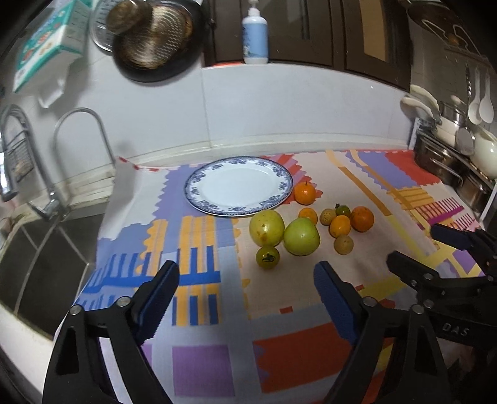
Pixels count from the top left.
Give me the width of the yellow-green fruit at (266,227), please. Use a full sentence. To grasp the yellow-green fruit at (266,227), the gripper must open about 4.5cm.
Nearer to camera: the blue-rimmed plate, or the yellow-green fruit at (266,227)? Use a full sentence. Of the blue-rimmed plate and the yellow-green fruit at (266,227), nearest the camera position is the yellow-green fruit.
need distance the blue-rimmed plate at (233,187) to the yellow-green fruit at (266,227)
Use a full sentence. The real-world distance between the blue-rimmed plate at (233,187) and the yellow-green fruit at (266,227) is approximately 16.9cm.
